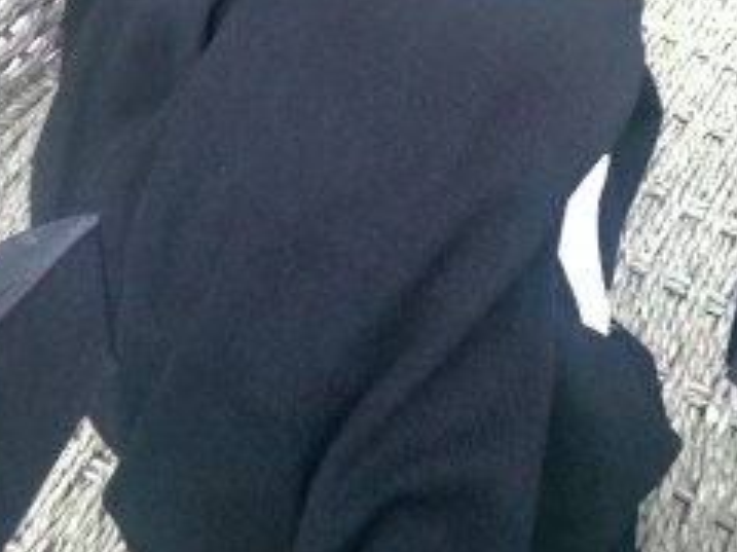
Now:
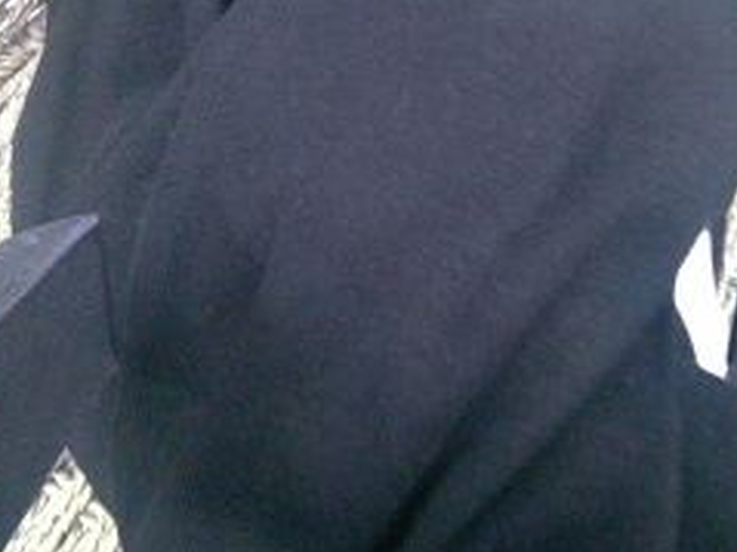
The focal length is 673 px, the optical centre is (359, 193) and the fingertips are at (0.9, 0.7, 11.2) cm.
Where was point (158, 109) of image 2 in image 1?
[151, 127]
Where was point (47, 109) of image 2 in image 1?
[61, 132]
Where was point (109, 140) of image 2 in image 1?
[112, 153]
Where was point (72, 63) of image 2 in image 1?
[82, 95]
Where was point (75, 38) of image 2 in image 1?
[84, 76]
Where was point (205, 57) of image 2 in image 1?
[187, 86]
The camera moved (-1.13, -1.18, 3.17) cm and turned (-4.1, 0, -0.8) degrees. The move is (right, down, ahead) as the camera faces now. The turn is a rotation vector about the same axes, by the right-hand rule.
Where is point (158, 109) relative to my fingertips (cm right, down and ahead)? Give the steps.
In image 1: (151, 127)
Lens distortion: small
Corrected for the turn = (151, 127) rotated by (4.1, 0, 0.8) degrees = (150, 75)
Disparity in y = 75 − 109 = -34 px
Pixels from centre = 75 − 193 = -118 px
Depth = (focal length × move down − pixels from centre × move ahead) ÷ disparity = (673 × (-1.18) − (-118) × 3.17) ÷ (-34) = (-794.14 − (-374.06)) ÷ (-34) = -420.08 ÷ (-34) = 12.4 cm
Right of the camera = (x − centre x) × depth ÷ focal length = (158 − 359) × 12.4 ÷ 673 = -3.7 cm
Down from the camera = (y − centre y) × depth ÷ focal length = (109 − 193) × 12.4 ÷ 673 = -1.5 cm
Offset = (right, down, depth) − fingertips = (-3.7, -1.5, 12.4) − (0.9, 0.7, 11.2) = (-4.6, -2.2, 1.2) cm
Between the fingers? no
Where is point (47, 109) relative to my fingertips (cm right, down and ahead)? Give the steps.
In image 1: (61, 132)
Lens distortion: small
Corrected for the turn = (61, 132) rotated by (4.1, 0, 0.8) degrees = (59, 79)
Disparity in y = 79 − 109 = -30 px
Pixels from centre = 79 − 193 = -114 px
Depth = (focal length × move down − pixels from centre × move ahead) ÷ disparity = (673 × (-1.18) − (-114) × 3.17) ÷ (-30) = (-794.14 − (-361.38)) ÷ (-30) = -432.76 ÷ (-30) = 14.4 cm
Right of the camera = (x − centre x) × depth ÷ focal length = (47 − 359) × 14.4 ÷ 673 = -6.7 cm
Down from the camera = (y − centre y) × depth ÷ focal length = (109 − 193) × 14.4 ÷ 673 = -1.8 cm
Offset = (right, down, depth) − fingertips = (-6.7, -1.8, 14.4) − (0.9, 0.7, 11.2) = (-7.6, -2.5, 3.2) cm
Between the fingers? no
